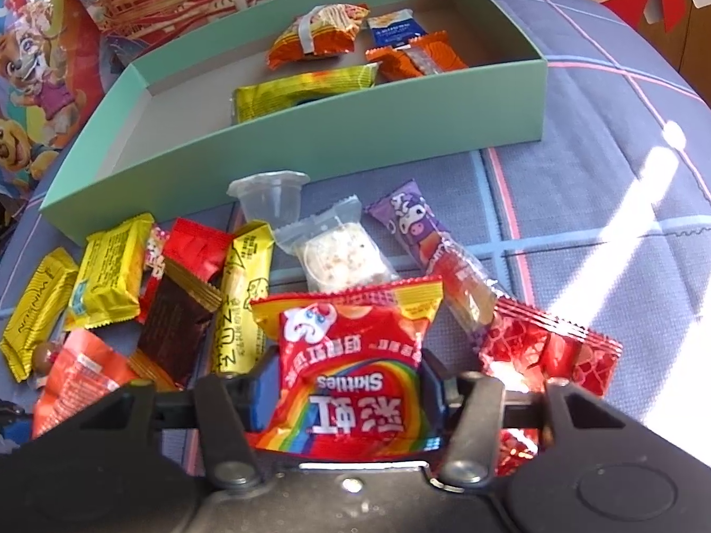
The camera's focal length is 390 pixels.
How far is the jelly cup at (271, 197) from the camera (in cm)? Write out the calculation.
True size ≈ 4.3 cm
Opposite edges: (228, 187), (300, 204)
Size in pixels = √((300 - 228)² + (204 - 187)²) = 74 px
Distance from the camera = focal length × true size / size in pixels = 390 × 4.3 / 74 = 22.7 cm
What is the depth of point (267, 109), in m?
0.268
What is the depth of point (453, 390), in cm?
9.8
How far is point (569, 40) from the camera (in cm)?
27.7
